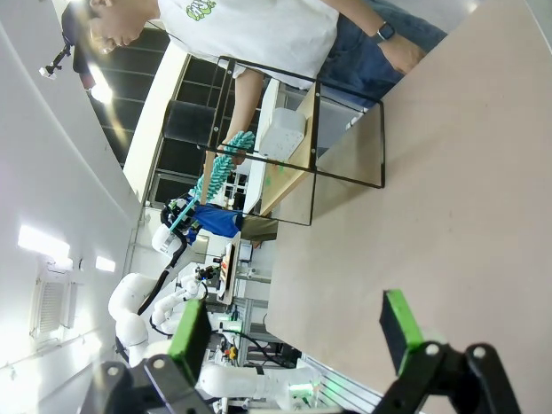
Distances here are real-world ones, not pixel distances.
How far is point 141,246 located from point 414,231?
5.302 m

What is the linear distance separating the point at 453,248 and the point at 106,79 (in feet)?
19.639

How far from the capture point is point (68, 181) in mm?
2648

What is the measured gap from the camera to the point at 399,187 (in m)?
0.547

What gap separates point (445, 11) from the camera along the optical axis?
1.351m

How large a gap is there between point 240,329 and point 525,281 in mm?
2286

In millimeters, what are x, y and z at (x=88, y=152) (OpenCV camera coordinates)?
(-1958, -582, 2906)

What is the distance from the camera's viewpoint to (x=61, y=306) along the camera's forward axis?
266.9 centimetres

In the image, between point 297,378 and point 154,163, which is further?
point 154,163

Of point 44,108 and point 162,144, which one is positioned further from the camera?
point 162,144

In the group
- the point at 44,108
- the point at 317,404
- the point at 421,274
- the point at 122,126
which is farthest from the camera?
the point at 122,126

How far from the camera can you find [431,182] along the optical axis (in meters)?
0.460

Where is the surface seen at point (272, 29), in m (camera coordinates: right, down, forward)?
(-0.008, -0.407, 0.655)

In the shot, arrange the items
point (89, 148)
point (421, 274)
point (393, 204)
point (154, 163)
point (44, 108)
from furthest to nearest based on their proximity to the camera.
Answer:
point (154, 163)
point (89, 148)
point (44, 108)
point (393, 204)
point (421, 274)

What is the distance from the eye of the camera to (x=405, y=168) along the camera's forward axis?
1.769 feet

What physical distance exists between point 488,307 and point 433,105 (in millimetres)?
337

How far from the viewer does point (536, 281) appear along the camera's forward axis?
247 millimetres

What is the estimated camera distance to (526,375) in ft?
0.725

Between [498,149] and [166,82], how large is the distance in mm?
5722

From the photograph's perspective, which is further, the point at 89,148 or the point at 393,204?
the point at 89,148

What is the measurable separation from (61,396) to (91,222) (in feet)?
6.936

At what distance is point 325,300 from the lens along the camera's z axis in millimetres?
761

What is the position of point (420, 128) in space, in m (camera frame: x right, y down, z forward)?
(0.252, -0.139, 0.508)
